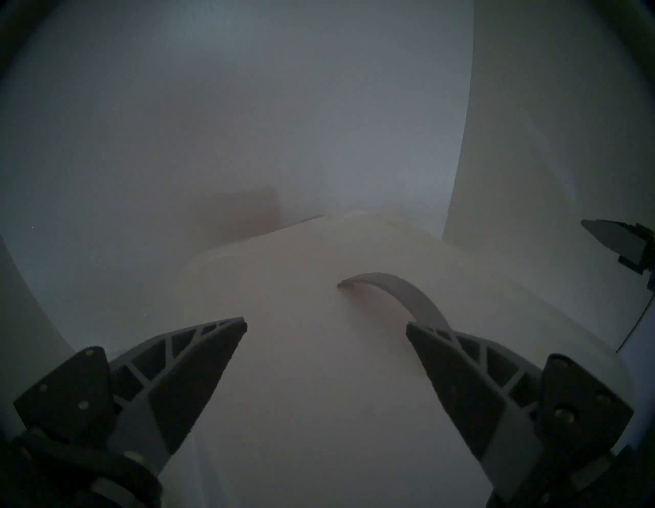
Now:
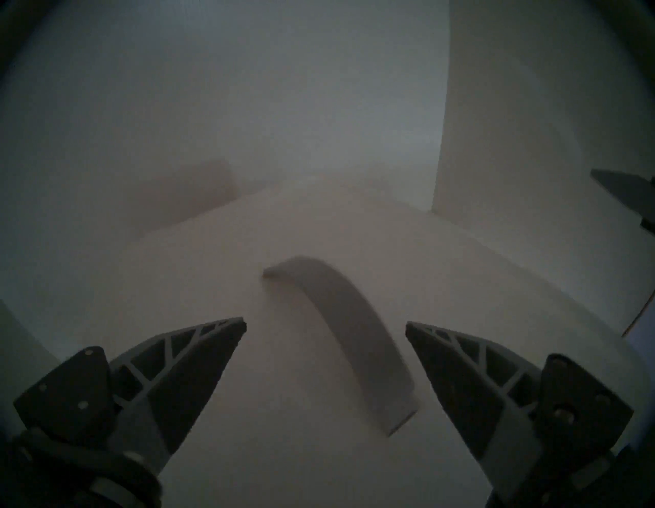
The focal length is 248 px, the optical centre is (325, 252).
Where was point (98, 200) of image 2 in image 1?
[159, 210]
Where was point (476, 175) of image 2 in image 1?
[484, 215]
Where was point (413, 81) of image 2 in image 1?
[434, 132]
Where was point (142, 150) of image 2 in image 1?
[208, 171]
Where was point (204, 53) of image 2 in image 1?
[271, 95]
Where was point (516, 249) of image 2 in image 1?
[518, 282]
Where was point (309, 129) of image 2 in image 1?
[347, 168]
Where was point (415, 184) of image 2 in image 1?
[429, 220]
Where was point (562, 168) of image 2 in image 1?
[560, 213]
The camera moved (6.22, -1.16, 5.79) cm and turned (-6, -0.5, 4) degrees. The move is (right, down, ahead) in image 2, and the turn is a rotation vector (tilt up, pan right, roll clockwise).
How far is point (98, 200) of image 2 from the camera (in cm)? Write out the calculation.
In image 1: (159, 210)
Lens distortion: too large to triangulate
Depth by eye: about 31.2 cm
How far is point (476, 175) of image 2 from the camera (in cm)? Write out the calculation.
In image 1: (484, 215)
Lens distortion: too large to triangulate
Depth by eye: about 52.5 cm
